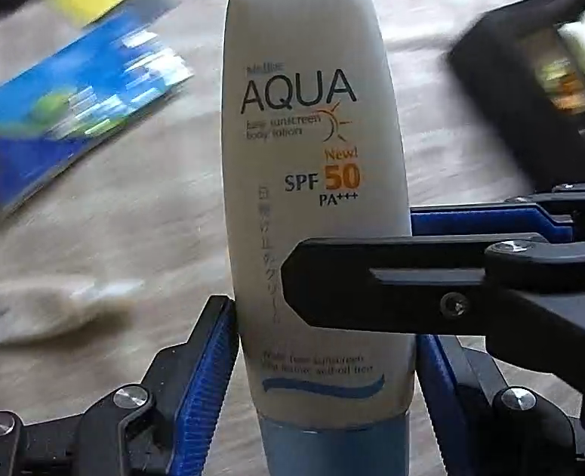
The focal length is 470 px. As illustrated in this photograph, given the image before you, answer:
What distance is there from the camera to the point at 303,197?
0.323 ft

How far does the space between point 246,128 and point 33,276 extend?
0.14 meters

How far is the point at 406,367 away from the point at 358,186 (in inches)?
1.77

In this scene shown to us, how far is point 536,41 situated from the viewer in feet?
0.88

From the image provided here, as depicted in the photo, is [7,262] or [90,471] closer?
[90,471]

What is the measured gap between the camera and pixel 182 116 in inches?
8.77

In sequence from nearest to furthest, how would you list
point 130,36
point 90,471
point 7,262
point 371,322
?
point 90,471
point 371,322
point 7,262
point 130,36

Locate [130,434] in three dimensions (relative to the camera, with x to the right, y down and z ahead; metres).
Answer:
(-0.029, 0.036, 0.075)

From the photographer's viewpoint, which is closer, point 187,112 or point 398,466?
point 398,466

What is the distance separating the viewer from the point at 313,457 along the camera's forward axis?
106mm

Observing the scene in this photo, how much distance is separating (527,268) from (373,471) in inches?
2.77

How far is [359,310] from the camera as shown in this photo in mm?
86

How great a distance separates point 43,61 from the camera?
197 mm

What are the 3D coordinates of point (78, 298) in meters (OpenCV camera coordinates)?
(-0.091, 0.028, 0.183)

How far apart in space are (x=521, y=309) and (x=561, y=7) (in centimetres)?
35.2

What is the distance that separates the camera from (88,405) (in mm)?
171

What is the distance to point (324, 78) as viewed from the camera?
95mm

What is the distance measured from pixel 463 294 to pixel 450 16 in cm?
32.4

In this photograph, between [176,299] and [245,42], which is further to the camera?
[176,299]

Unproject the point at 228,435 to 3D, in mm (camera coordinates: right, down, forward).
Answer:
(-28, 85, 185)

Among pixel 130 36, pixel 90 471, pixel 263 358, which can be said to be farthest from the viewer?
pixel 130 36

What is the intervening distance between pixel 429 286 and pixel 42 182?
0.579 feet

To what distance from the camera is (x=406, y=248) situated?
0.268ft
